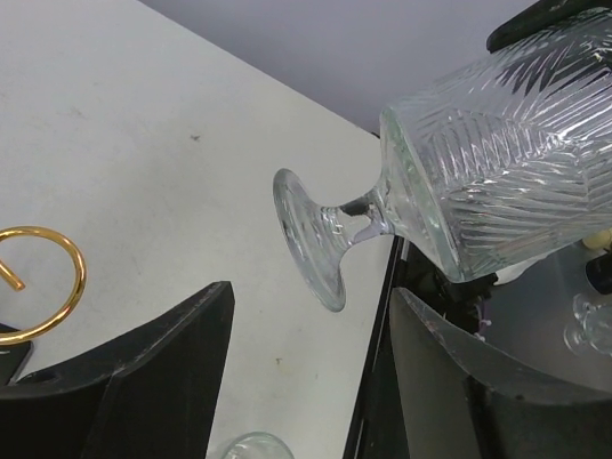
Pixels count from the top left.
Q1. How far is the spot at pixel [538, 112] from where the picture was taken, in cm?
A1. 11.7 cm

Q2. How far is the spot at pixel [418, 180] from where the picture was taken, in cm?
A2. 12.5 cm

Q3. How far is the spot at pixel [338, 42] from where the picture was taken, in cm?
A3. 68.9 cm

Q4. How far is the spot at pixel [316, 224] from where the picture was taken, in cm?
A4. 15.4 cm

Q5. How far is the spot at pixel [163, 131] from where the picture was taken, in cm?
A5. 59.3 cm

